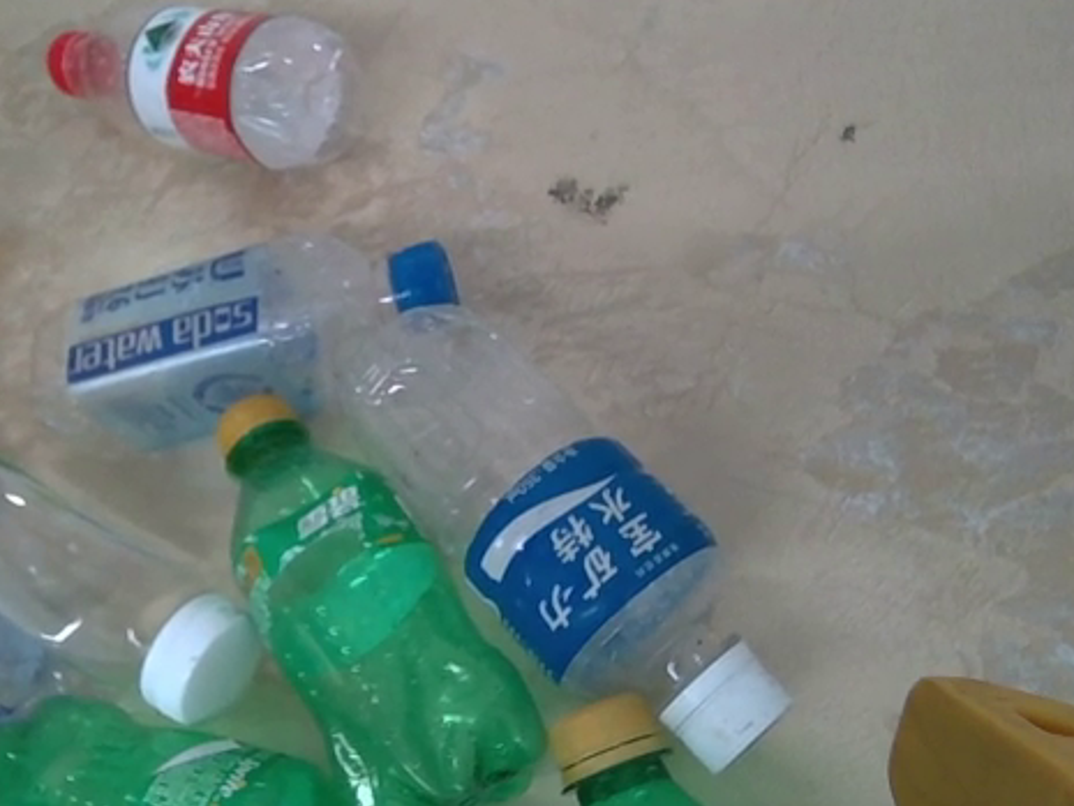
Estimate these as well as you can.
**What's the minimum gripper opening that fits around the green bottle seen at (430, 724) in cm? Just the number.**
5.6

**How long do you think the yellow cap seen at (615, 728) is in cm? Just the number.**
2.9

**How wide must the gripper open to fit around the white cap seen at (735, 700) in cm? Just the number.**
2.9

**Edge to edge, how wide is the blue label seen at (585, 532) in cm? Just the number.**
5.7

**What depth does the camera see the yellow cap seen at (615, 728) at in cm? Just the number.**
24.1

